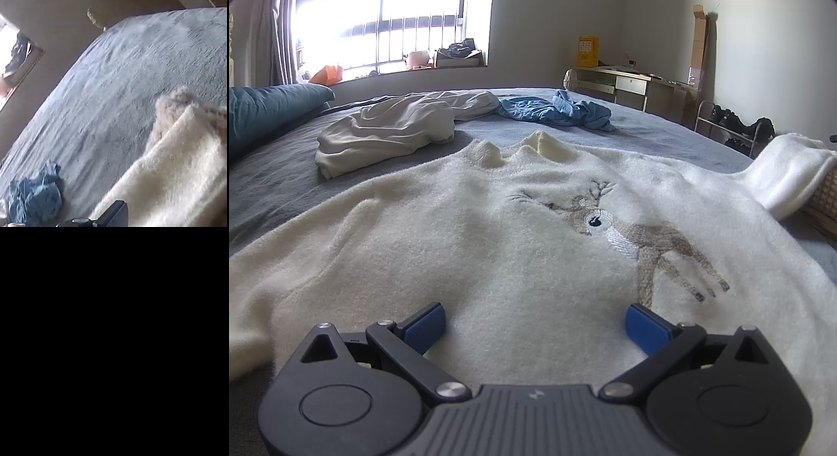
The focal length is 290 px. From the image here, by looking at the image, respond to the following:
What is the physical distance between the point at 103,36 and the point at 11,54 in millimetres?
1300

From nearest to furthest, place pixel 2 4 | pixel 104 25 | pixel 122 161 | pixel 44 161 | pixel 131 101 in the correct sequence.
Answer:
pixel 122 161, pixel 131 101, pixel 44 161, pixel 104 25, pixel 2 4

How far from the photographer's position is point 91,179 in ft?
1.594

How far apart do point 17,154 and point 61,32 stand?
1080mm

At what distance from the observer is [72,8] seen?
6.235ft

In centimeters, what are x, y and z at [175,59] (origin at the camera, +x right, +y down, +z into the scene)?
(11.1, -10.0, 52.2)

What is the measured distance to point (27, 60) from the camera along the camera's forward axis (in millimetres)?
2060

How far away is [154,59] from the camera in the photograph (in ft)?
1.955

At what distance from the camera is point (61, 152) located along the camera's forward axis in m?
0.697

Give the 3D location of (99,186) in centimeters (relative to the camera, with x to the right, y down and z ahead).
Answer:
(-2.3, 11.2, 44.7)

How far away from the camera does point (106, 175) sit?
450 millimetres

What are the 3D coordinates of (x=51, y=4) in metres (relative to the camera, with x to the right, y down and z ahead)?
(-0.446, -0.741, 1.873)

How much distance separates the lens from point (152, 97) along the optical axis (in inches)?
19.32

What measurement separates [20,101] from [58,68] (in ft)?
1.179

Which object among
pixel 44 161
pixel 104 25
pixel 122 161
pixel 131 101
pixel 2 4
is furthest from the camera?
pixel 2 4

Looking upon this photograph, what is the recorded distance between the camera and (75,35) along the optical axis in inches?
77.15

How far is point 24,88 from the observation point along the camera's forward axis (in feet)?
6.570

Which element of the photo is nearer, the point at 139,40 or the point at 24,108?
the point at 139,40

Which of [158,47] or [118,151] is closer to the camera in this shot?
[118,151]

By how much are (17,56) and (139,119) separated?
1930 mm

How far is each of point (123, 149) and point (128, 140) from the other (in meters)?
0.016

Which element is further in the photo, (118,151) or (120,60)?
(120,60)

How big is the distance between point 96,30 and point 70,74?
0.834 meters
